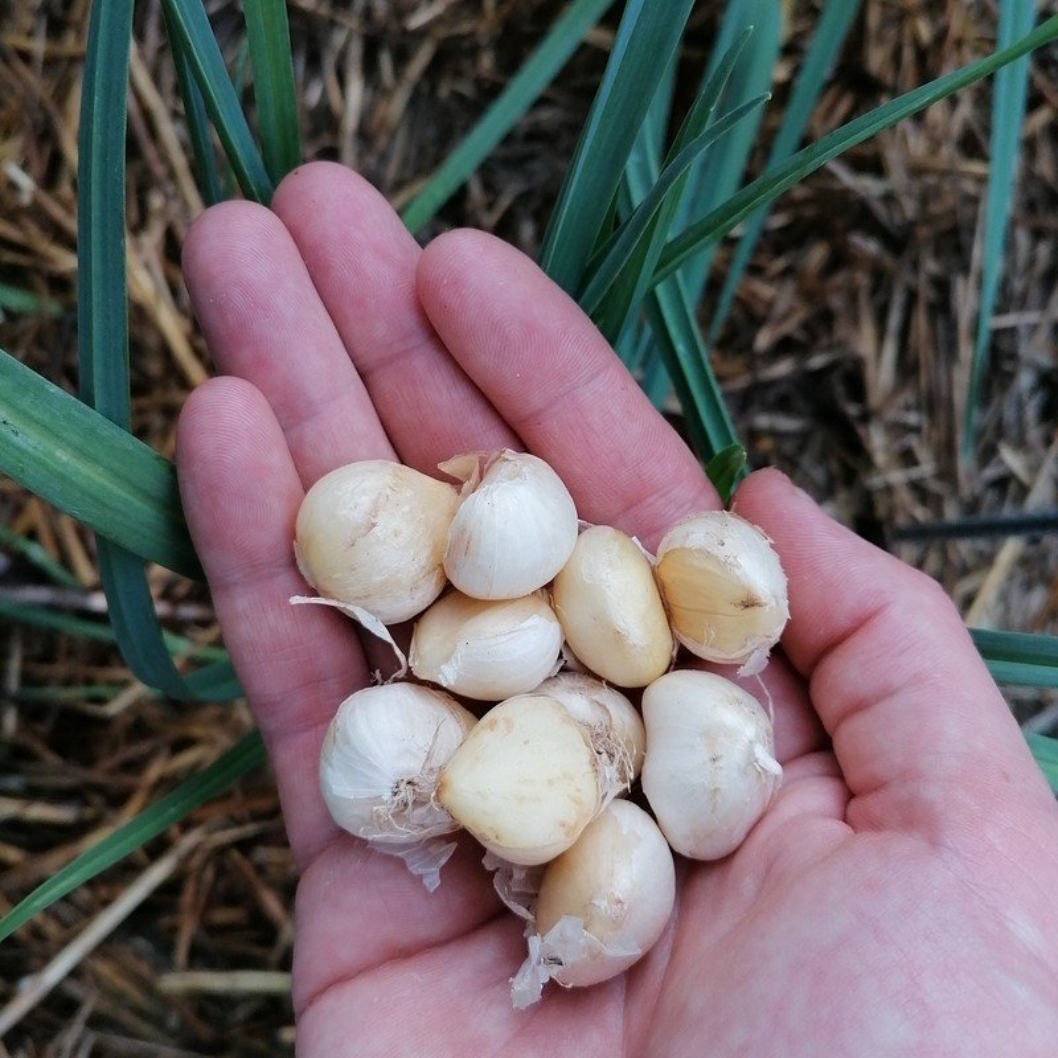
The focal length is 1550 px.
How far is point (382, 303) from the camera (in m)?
0.241
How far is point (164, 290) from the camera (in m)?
0.299
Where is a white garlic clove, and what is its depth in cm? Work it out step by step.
Position in the image: (598, 903)
Opposite edges: (524, 1007), (653, 821)
Size in pixels = √((653 − 524)² + (1007 − 821)²) = 226 px
Real size ≈ 3.0 cm
Depth = focal length × real size ÷ size in pixels = 1550 × 3.0 ÷ 226 = 20.6 cm
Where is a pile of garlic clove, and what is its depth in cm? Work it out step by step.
Position in the image: (544, 696)
Opposite edges: (381, 462), (675, 894)
Size in pixels = √((675 − 381)² + (894 − 462)²) = 523 px
Real size ≈ 7.4 cm
Depth = focal length × real size ÷ size in pixels = 1550 × 7.4 ÷ 523 = 21.9 cm
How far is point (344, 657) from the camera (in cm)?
23.1
